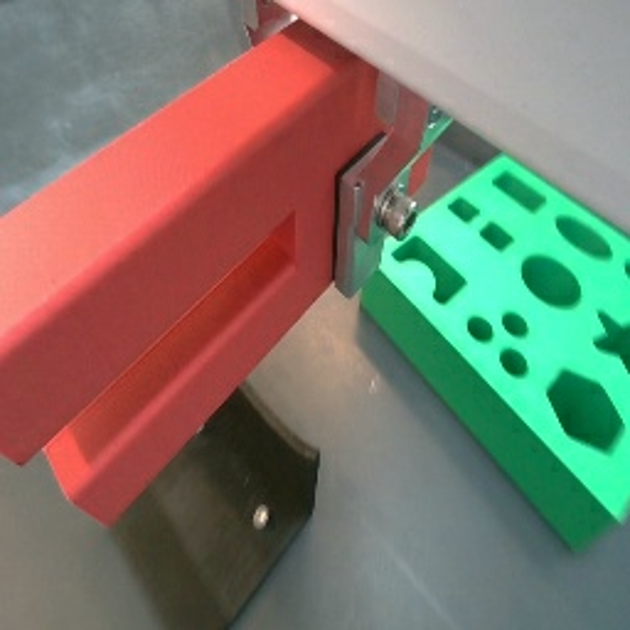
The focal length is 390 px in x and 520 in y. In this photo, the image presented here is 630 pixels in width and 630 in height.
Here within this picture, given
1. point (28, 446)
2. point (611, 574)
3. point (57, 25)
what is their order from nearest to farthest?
point (28, 446) < point (611, 574) < point (57, 25)

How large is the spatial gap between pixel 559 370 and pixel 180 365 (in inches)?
11.76

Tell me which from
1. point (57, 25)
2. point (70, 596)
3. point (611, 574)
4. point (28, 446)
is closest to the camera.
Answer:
point (28, 446)

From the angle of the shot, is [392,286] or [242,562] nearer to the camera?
[242,562]

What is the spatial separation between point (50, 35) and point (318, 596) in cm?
46.0

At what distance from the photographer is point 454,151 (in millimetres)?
533

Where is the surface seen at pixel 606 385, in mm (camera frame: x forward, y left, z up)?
(290, -228, -40)

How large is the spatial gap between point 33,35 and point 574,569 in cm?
58.3

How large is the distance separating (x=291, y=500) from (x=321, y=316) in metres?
0.143

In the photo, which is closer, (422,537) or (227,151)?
(227,151)

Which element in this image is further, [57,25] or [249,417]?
[57,25]

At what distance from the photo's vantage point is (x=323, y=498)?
0.289 meters

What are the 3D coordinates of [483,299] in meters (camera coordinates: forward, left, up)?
(0.330, -0.152, 0.010)

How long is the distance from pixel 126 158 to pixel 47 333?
0.035m

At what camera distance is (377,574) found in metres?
0.264

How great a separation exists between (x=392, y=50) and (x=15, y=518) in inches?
13.09

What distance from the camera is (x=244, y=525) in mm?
269

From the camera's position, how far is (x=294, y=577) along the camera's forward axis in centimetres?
26.1

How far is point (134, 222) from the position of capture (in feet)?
0.262

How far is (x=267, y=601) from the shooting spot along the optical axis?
9.94 inches

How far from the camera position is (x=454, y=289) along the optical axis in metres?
0.356

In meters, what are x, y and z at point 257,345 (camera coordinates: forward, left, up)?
(0.128, 0.017, -0.008)

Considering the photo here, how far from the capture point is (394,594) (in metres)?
0.258
